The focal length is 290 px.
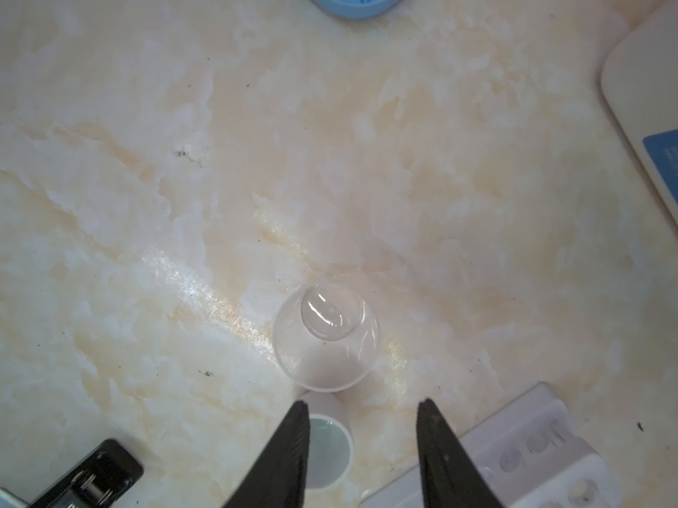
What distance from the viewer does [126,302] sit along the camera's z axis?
0.622ft

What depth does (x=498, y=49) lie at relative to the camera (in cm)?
16.7

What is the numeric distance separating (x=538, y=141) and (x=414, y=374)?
0.164 meters

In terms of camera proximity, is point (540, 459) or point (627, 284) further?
point (627, 284)

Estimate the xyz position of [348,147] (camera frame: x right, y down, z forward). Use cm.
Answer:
(0.7, -6.1, 17.6)

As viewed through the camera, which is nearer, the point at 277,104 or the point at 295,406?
the point at 295,406

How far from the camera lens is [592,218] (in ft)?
0.578

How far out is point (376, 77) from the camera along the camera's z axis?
17.1 cm

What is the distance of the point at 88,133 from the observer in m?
0.179

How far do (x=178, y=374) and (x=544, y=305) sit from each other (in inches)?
9.73

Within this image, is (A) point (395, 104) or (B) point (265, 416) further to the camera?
(B) point (265, 416)

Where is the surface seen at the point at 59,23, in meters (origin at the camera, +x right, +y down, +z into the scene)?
(-0.154, -0.120, 0.172)

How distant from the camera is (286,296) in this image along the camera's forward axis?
0.187m

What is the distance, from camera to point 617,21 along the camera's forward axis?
163 mm

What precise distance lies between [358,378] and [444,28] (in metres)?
0.212

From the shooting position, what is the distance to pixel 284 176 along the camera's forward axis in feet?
0.586

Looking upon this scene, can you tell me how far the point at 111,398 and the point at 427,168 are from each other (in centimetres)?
24.6
